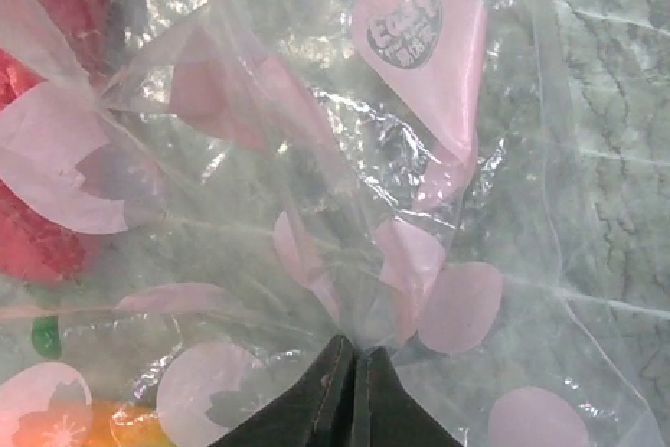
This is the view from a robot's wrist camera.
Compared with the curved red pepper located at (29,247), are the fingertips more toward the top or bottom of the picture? The fingertips are closer to the bottom edge than the curved red pepper located at (29,247).
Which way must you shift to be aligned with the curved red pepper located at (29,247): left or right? That's left.
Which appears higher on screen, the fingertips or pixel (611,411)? In the photo, the fingertips appear higher than pixel (611,411).
